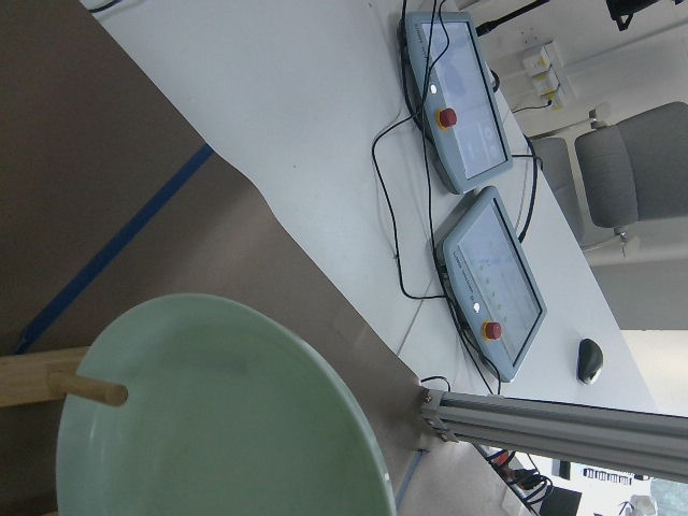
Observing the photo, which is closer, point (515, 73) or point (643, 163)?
point (643, 163)

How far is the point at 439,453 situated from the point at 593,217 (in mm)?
1863

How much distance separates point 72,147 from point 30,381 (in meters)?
0.175

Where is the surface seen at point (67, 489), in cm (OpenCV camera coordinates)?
(-14.0, 11.6, 25.1)

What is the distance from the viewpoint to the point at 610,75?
2.172m

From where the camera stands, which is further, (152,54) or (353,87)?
(353,87)

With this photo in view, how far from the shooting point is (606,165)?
79.77 inches

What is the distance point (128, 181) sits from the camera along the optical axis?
14.68 inches

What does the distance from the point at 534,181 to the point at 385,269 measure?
0.532 meters

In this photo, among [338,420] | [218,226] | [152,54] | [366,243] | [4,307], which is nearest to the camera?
[338,420]

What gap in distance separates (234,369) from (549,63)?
235.5cm

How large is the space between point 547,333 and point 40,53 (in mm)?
1027

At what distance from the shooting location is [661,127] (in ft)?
6.301

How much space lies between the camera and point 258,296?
44.2cm

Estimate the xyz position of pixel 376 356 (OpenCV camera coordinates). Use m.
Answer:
(0.035, 0.104, 0.538)

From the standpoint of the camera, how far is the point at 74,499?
9.94 inches

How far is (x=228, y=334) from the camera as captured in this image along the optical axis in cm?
22.9

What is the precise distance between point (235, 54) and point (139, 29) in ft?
0.370

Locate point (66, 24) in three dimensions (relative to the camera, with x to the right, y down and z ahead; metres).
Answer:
(-0.197, -0.168, 0.353)

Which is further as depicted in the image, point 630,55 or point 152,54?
point 630,55

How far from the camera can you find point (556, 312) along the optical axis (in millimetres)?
1118

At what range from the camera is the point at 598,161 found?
2.040 m

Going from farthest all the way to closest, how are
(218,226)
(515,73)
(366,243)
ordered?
1. (515,73)
2. (366,243)
3. (218,226)
